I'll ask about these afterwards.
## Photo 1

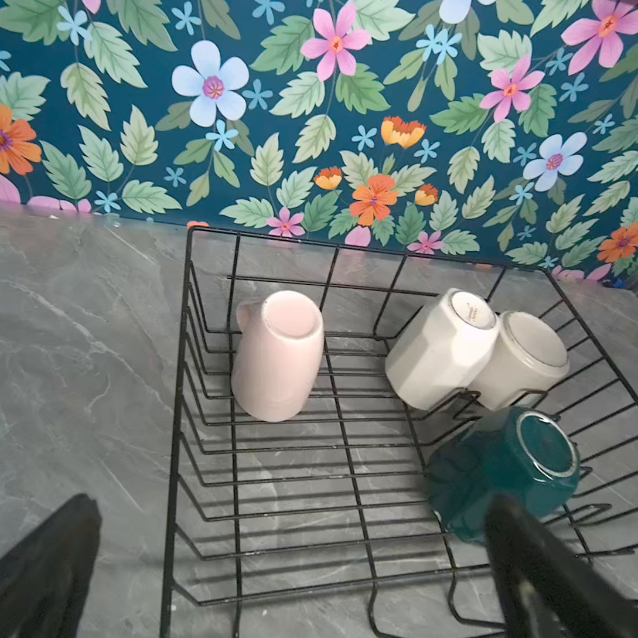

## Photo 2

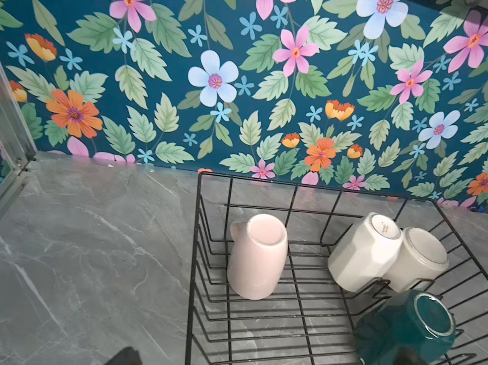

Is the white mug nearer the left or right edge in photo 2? right
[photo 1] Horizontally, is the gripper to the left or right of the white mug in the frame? left
